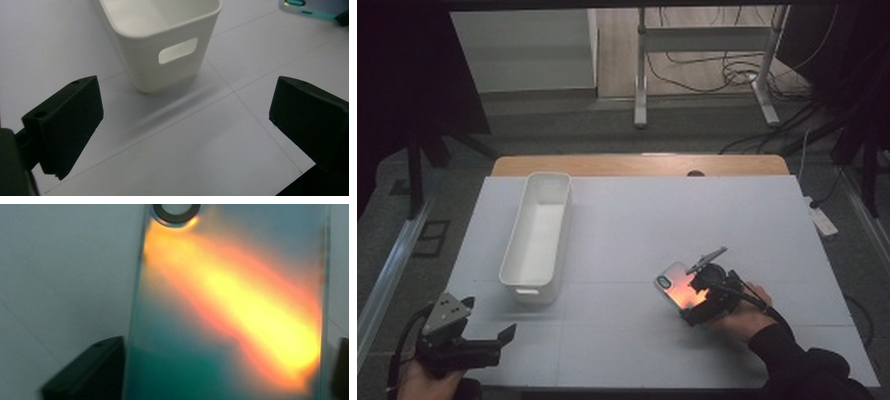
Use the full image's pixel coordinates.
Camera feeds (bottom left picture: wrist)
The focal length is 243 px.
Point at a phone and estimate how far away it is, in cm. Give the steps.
Pixel: (227, 342)
Edge pixels: (128, 335), (325, 340)
Apparent size = √((325 - 128)² + (340 - 335)²) = 197 px
Actual size ≈ 7.3 cm
Distance from the camera = focal length · actual size / apparent size = 243 · 7.3 / 197 = 9.0 cm
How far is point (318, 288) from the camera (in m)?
0.103
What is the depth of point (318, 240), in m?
0.106
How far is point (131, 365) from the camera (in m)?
0.089
